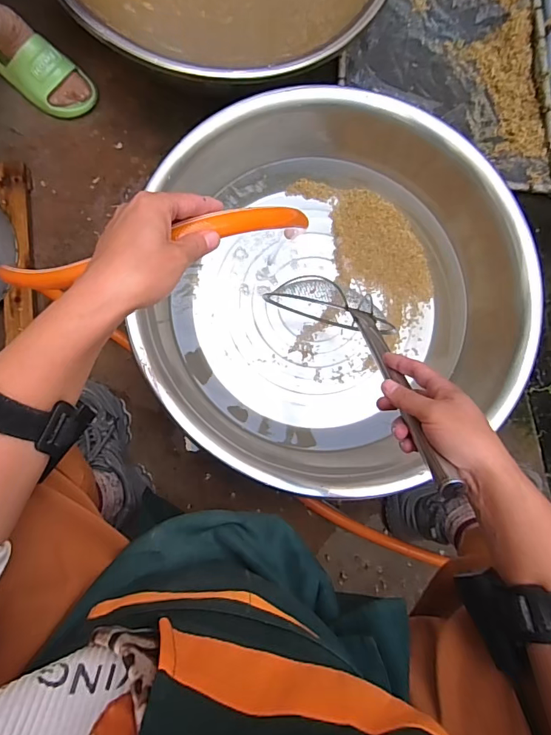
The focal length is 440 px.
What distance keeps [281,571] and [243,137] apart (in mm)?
662

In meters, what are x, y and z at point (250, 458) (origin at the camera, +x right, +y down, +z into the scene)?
(-0.041, 0.134, 0.655)

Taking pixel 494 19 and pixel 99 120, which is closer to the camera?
pixel 99 120

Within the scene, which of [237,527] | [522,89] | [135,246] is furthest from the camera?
[522,89]

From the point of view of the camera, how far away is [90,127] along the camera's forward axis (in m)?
0.853

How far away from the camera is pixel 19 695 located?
19.3 cm

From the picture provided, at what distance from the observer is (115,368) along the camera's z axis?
0.792m

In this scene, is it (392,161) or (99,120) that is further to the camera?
(99,120)

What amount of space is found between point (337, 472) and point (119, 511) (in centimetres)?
33.8

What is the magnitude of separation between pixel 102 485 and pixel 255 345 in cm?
36.3

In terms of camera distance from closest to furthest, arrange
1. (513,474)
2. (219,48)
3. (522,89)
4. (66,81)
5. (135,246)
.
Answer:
(135,246), (513,474), (219,48), (66,81), (522,89)

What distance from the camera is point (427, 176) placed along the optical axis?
2.347ft

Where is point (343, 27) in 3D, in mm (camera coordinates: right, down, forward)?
(117, -599, 754)

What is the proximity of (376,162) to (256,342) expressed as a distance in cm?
38.5

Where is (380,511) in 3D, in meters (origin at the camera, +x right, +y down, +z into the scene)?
(0.192, 0.269, 0.844)

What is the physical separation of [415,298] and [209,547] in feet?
2.009

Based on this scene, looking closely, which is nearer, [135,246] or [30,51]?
[135,246]

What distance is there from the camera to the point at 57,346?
0.266 meters

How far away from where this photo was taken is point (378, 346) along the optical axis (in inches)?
20.25

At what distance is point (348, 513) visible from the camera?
0.858 metres

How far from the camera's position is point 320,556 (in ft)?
2.698

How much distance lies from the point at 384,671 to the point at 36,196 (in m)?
0.919

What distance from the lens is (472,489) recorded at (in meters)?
0.364
